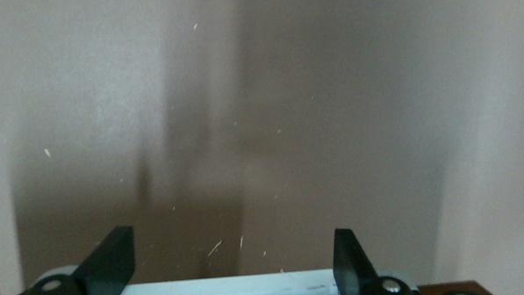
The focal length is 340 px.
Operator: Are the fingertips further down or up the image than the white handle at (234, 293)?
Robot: The fingertips are further up in the image.
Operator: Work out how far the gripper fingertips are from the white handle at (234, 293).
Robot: 0.028 meters in a straight line.
